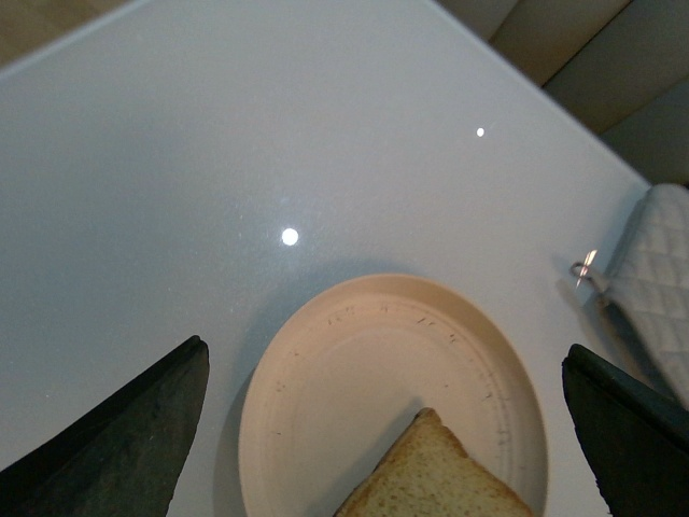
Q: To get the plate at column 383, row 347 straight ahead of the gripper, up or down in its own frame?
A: Down
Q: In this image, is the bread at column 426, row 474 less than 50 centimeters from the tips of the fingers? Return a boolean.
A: True
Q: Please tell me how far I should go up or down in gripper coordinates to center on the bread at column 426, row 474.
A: Down by 18.1 centimeters
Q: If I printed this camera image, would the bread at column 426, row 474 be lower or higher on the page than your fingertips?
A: Lower
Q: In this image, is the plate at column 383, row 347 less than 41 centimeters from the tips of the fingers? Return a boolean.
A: True
